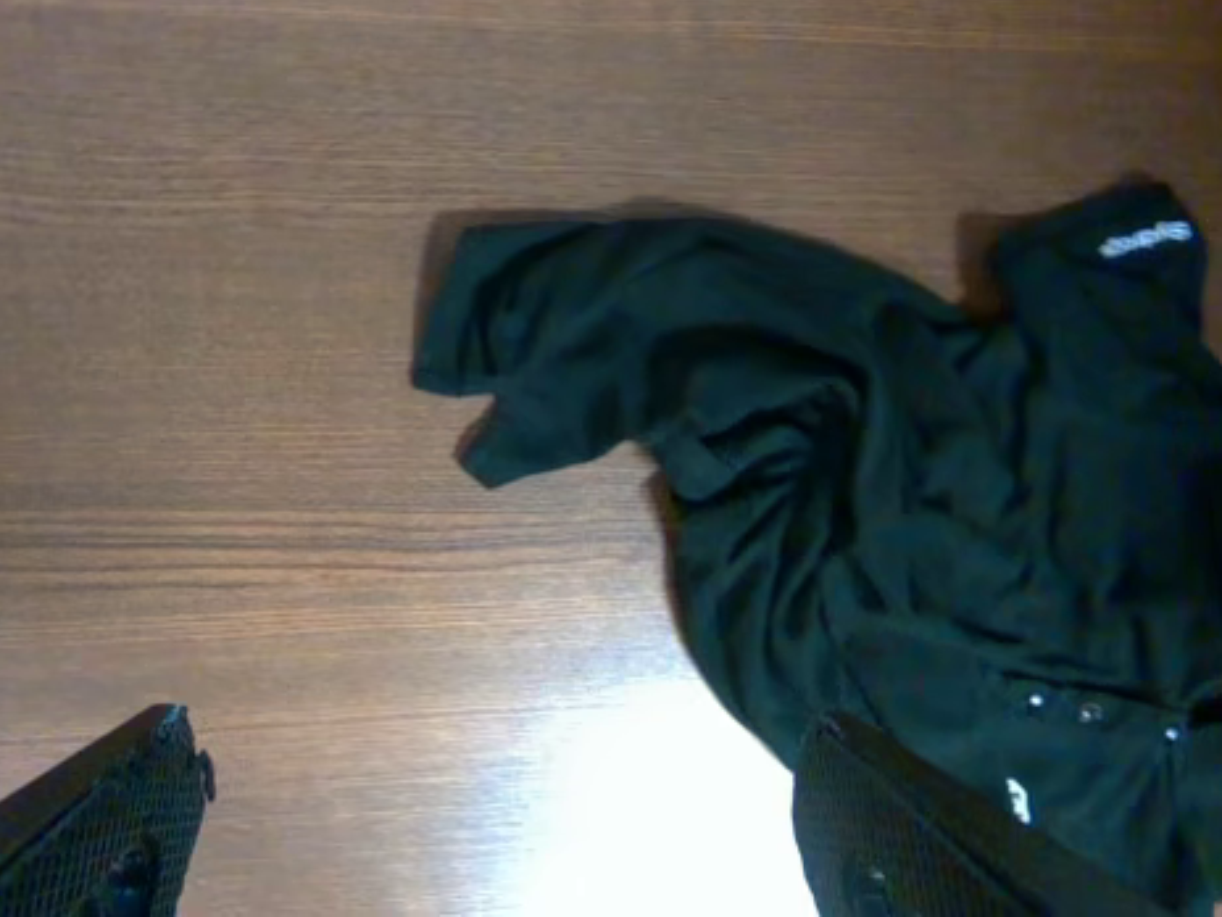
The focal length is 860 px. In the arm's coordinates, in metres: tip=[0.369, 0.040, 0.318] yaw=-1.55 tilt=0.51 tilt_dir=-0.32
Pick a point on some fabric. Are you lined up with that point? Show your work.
Fabric: pixel (962, 483)
Going straight down, the gripper lands at: (378, 543)
Error right in the picture ≈ 0.309 m
Error up in the picture ≈ 0.032 m
Picture right, in the arm's axes = (cos(yaw), sin(yaw)) = (cos(-1.55), sin(-1.55)) = (0.021, -1.000)
Picture up, in the arm's axes = (-sin(yaw), cos(yaw)) = (1.000, 0.021)
Move = error right · picture right + error up · picture up = 0.309 · (0.021, -1.000) + 0.032 · (1.000, 0.021) = (0.038, -0.308) m
Target = tip + move = (0.369, 0.040) + (0.038, -0.308) = (0.407, -0.268) m
Length of the move = √(0.038² + (-0.308)²) = 0.310 m
Lined up (within 0.02 m)? 0.310 ≥ 0.02, so no
